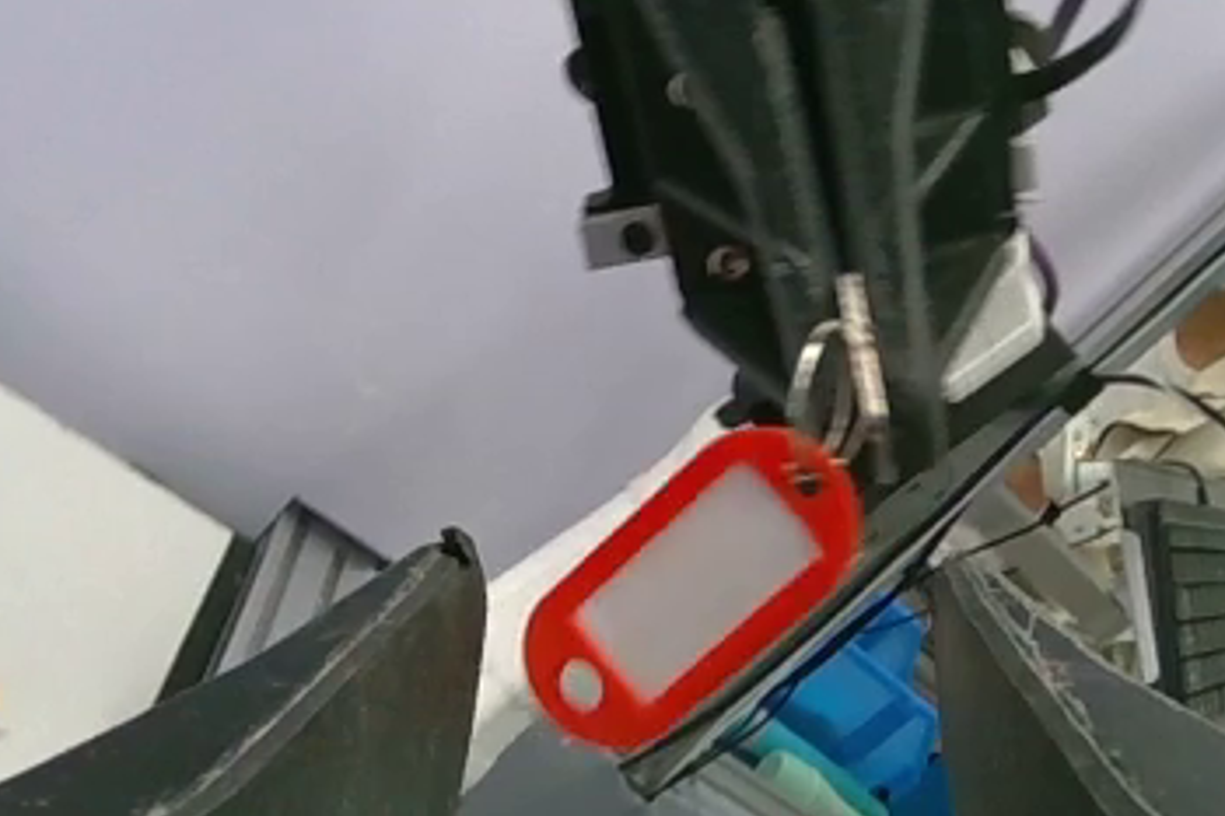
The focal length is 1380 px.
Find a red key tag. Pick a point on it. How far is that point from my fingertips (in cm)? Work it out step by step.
Where the fingertips would meet: pixel (698, 577), depth ≈ 14.9 cm
Red key tag: pixel (740, 544), depth ≈ 16.6 cm
Ahead = object depth − fingertip depth = 16.6 − 14.9 = 1.7 cm
Right of the fingertips ≈ 0.4 cm
Down from the fingertips ≈ -0.2 cm
Straight-line distance = √(ahead² + right² + down²) = √(1.7² + 0.4² + (-0.2)²) = 1.8 cm
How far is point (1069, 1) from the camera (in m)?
0.727
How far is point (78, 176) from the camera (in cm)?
76.5
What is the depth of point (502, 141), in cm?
77.1
